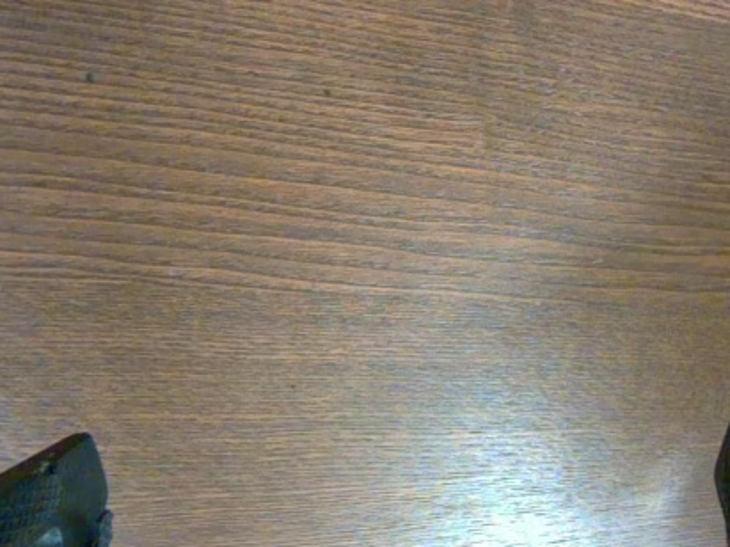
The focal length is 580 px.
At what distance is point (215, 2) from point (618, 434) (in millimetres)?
215

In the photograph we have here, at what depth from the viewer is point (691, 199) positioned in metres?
0.21

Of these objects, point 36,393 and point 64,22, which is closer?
point 64,22

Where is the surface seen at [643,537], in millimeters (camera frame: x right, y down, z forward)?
(121, 115, 244)

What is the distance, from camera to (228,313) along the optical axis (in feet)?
0.62

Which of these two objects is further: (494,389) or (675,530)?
(675,530)

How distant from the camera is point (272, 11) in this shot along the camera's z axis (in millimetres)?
172

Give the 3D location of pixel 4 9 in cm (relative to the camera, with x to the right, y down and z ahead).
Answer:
(-9.9, -7.2, 16.1)

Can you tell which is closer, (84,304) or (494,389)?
(84,304)

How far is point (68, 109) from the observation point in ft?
0.55

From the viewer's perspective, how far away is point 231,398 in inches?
7.76

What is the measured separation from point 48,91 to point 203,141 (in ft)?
0.14

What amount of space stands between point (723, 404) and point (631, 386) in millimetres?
48

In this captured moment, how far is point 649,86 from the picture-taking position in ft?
0.65

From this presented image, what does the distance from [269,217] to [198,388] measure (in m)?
0.06

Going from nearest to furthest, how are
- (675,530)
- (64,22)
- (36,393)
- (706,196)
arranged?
(64,22), (36,393), (706,196), (675,530)

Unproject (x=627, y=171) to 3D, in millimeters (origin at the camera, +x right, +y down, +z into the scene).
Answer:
(96, -37, 204)

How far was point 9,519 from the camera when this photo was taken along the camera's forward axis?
7.6 cm

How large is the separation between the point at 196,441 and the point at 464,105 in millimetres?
144

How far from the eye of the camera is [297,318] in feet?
0.64

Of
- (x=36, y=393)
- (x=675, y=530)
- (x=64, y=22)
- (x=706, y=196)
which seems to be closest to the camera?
(x=64, y=22)

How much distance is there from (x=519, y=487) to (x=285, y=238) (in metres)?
0.14

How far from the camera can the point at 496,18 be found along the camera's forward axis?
0.603 feet
